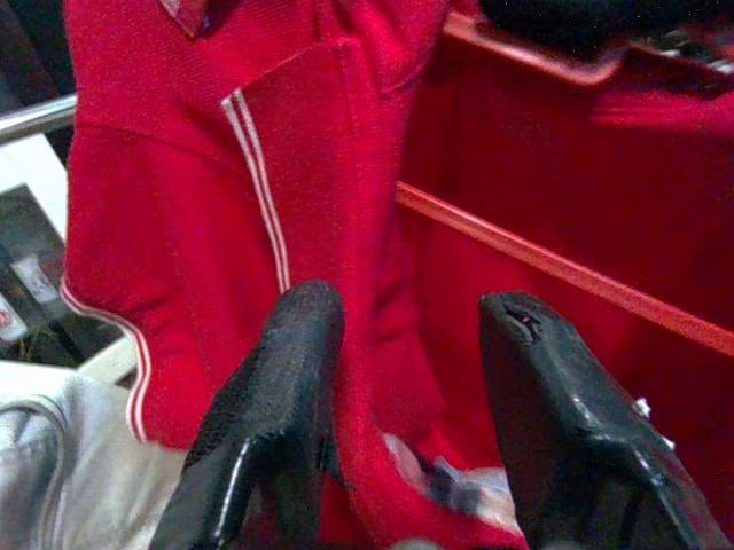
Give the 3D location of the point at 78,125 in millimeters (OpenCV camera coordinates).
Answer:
(-125, -67, 198)

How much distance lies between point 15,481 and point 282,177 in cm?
25.2

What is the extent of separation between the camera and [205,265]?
0.666ft

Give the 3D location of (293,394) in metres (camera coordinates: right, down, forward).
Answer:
(-0.010, 0.016, 0.064)

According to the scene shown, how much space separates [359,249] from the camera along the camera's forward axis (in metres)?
0.139

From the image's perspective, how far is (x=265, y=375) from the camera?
0.067 meters

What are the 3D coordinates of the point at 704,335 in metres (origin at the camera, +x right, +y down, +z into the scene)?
(0.101, 0.017, 0.134)

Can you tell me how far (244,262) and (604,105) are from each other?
0.475 feet

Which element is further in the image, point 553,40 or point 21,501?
point 21,501

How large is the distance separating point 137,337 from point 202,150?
115 millimetres

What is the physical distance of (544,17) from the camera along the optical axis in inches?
4.67

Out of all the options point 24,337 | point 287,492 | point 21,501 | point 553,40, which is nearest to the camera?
point 287,492

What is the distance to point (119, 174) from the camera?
201 mm

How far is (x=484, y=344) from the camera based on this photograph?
0.093m

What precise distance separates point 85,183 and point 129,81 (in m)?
0.055

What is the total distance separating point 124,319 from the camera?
0.235m

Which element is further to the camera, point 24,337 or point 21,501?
point 24,337

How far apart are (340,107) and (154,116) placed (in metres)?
0.098

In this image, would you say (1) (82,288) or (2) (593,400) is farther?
(1) (82,288)

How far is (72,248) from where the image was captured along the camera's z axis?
0.221m

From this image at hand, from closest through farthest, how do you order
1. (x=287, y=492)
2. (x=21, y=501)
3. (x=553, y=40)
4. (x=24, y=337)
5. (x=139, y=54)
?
(x=287, y=492)
(x=553, y=40)
(x=139, y=54)
(x=21, y=501)
(x=24, y=337)

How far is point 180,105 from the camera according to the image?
0.176m
